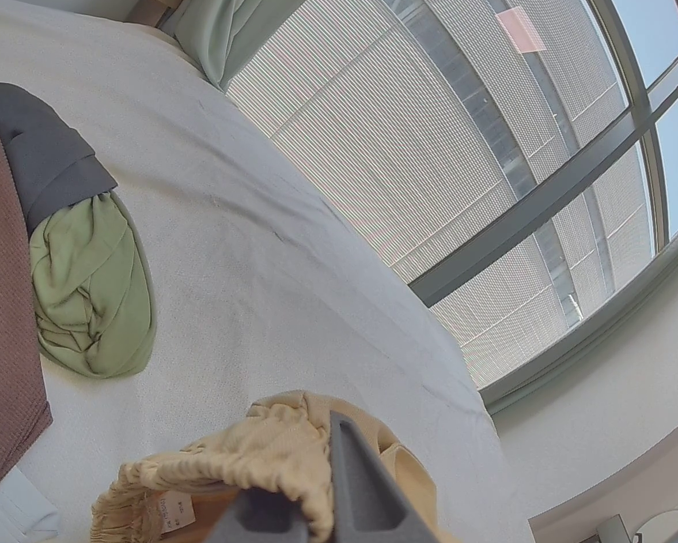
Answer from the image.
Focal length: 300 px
Depth to the spot at pixel (518, 111), please. Measure in centimetres. A rough figure will do.
Answer:
114
In terms of distance from the camera, does the spot at pixel (531, 289) exceed the spot at pixel (250, 170)?
Answer:
Yep.
What is the depth value of the spot at pixel (394, 281) in centimetres? A rough figure will do.
Answer:
117
